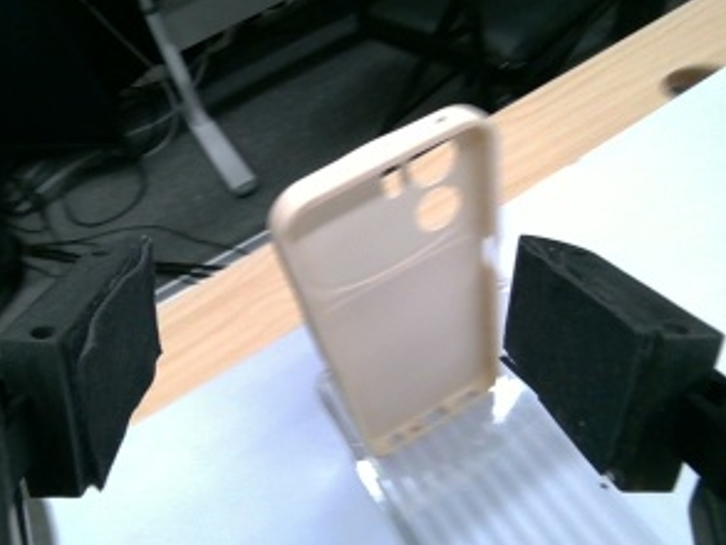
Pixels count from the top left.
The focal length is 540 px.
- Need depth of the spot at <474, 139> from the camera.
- 182 mm
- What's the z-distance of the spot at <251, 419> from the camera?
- 303 mm
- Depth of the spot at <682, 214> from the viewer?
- 349 mm
